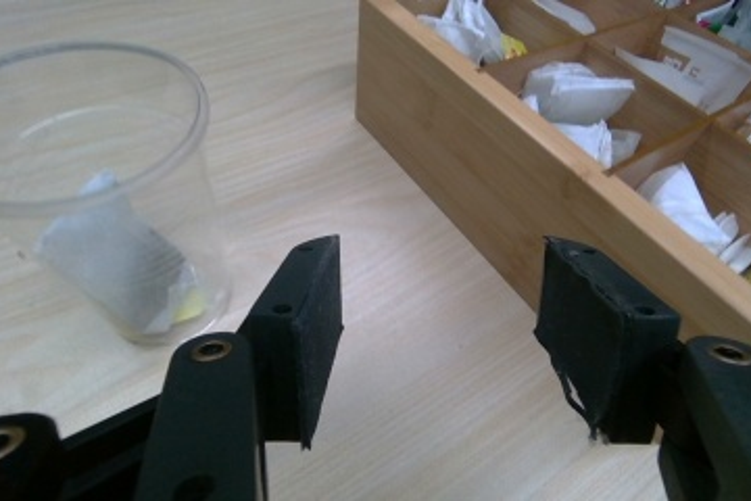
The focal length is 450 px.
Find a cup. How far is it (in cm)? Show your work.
Position in the image: (86, 111)
Endpoints: (72, 44), (104, 314)
Size in the image = sqrt((104 - 72)^2 + (314 - 44)^2) = 272 px
True size ≈ 8.6 cm
Depth = focal length * true size / size in the image = 450 * 8.6 / 272 = 14.2 cm
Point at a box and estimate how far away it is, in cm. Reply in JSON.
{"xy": [516, 184], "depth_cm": 18.5}
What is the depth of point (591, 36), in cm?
22.1
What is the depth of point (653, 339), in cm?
7.2
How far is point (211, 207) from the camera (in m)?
0.151
